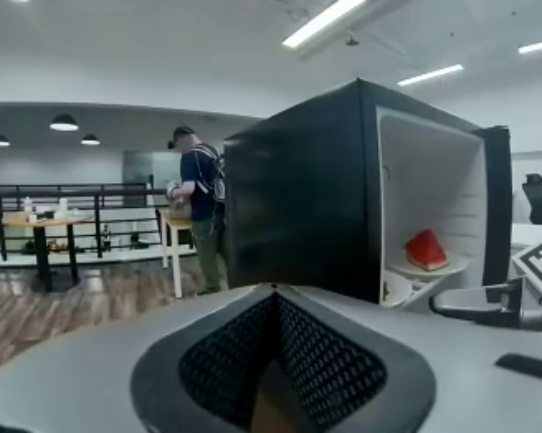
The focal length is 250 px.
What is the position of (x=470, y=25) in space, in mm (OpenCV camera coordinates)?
(3096, -2724, 2464)

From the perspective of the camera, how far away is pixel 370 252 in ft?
0.72

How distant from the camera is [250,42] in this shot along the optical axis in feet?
10.89

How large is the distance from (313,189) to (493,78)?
18.085 feet

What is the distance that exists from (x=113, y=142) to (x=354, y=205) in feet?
15.21

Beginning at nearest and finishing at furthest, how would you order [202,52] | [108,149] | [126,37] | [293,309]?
[293,309] → [126,37] → [202,52] → [108,149]

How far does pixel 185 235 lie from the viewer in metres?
3.69

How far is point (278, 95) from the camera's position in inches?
149.41

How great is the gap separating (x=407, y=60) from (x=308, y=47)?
6.399ft

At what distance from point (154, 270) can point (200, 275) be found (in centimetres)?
63.1

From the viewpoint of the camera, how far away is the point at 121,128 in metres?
3.74

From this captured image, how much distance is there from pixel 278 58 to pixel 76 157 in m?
3.84

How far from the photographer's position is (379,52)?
3606 millimetres

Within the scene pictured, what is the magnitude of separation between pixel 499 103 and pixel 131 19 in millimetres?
6183

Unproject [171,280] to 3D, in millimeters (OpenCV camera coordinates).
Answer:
(-1112, 742, 2744)

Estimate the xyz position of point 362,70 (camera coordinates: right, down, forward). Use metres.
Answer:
(1.907, -2.917, 4.326)

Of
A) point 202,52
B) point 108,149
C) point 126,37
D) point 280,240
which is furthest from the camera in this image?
point 108,149

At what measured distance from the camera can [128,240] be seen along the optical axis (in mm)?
3631

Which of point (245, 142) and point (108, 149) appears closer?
point (245, 142)

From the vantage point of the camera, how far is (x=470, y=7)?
6.899 ft

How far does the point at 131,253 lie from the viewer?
11.110ft

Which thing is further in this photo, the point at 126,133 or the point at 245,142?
the point at 126,133
